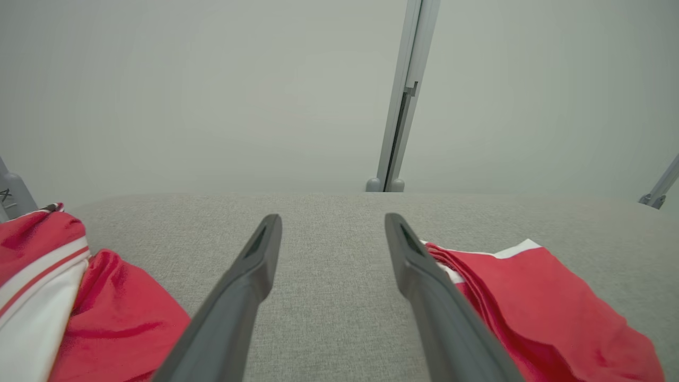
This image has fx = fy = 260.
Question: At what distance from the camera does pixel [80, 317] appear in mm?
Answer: 179 mm.

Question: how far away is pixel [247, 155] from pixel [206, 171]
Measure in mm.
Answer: 123 mm or so.

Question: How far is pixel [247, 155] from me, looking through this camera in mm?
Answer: 678 mm from the camera.

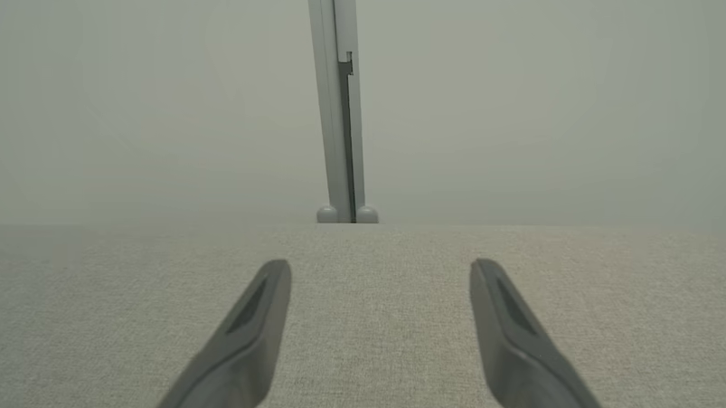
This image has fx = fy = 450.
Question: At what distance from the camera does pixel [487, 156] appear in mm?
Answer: 747 mm.

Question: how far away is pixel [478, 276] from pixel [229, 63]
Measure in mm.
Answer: 724 mm or so.

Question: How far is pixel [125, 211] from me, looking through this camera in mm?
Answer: 877 mm from the camera.

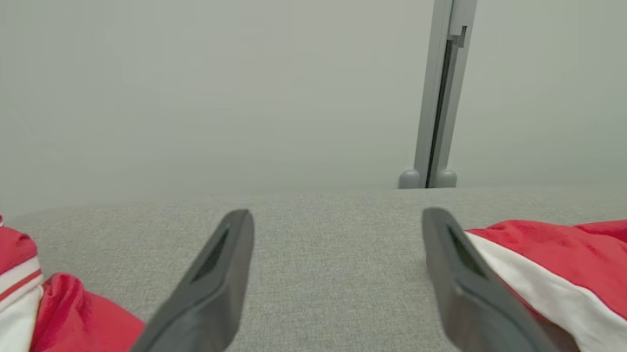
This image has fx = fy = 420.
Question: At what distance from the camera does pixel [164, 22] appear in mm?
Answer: 676 mm.

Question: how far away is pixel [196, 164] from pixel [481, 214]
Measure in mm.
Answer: 533 mm or so.

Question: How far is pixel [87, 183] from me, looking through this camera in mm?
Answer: 789 mm from the camera.

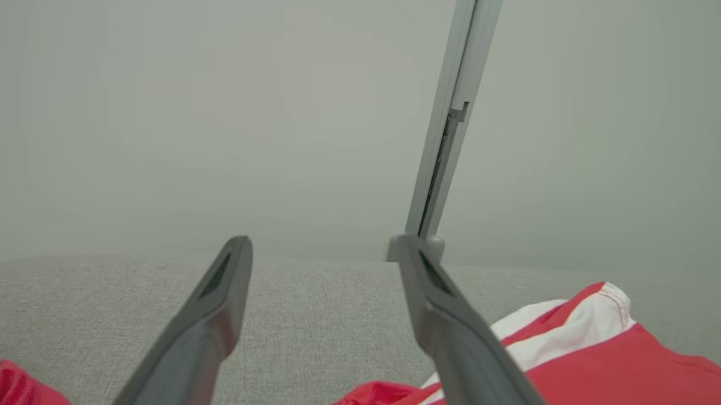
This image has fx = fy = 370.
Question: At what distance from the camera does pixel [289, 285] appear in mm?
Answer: 342 mm.

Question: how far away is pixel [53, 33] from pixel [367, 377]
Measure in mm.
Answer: 647 mm or so.

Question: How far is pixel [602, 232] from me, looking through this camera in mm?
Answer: 813 mm from the camera.

